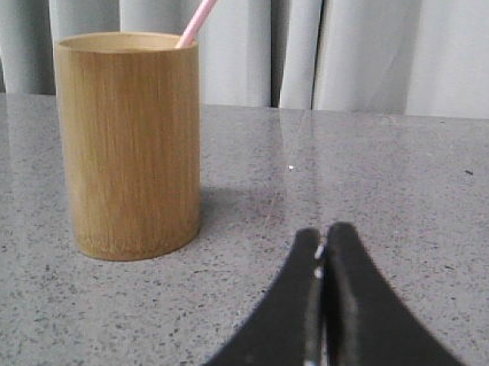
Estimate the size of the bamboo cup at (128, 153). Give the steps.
Physical size ≈ 14.7 cm
Edge pixels: (126, 33), (130, 259)
Size in the image = √((130 - 126)² + (259 - 33)²) = 226 px
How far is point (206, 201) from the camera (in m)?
0.43
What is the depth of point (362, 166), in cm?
51.6
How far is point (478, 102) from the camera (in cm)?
69.9
